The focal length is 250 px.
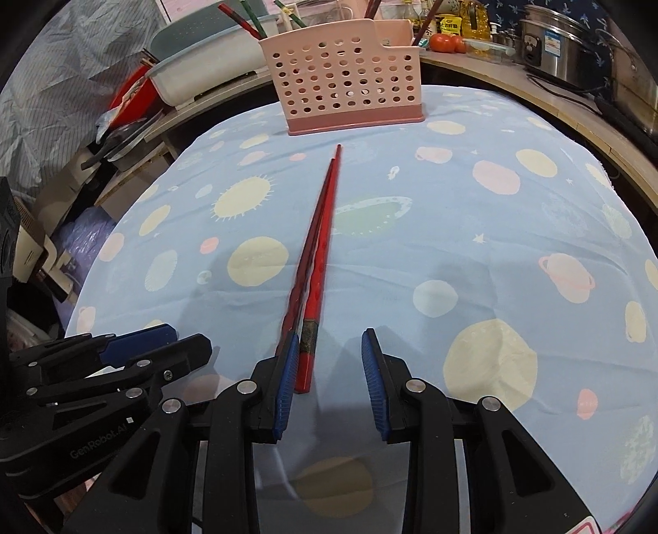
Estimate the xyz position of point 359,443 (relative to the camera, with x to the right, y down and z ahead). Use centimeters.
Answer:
(1.3, 7.6, 9.8)

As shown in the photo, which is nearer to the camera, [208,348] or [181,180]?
[208,348]

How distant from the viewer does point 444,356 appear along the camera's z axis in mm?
113

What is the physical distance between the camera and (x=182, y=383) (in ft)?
0.43

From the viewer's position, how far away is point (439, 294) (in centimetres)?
13.3

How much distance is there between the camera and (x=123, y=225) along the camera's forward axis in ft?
0.93

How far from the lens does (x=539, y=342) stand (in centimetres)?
10.1

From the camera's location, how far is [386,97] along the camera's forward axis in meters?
0.25

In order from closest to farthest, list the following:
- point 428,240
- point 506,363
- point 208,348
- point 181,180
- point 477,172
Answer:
1. point 506,363
2. point 208,348
3. point 428,240
4. point 477,172
5. point 181,180

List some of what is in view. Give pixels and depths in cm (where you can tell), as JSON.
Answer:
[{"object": "pink perforated utensil holder", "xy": [343, 82], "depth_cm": 23.8}, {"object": "blue planet-print tablecloth", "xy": [472, 229], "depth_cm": 15.4}, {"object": "cooker", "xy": [554, 44]}, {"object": "white tub", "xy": [197, 69]}]

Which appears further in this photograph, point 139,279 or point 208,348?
point 139,279

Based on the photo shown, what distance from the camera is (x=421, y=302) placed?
0.436ft

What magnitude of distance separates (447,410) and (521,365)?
0.233 ft

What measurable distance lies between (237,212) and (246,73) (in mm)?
643

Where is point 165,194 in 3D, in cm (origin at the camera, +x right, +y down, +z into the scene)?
(-23.9, -11.8, 29.8)

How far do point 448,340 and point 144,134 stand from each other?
3.024 feet

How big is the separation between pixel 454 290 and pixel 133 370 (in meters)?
0.17

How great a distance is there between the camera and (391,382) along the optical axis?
8.2cm
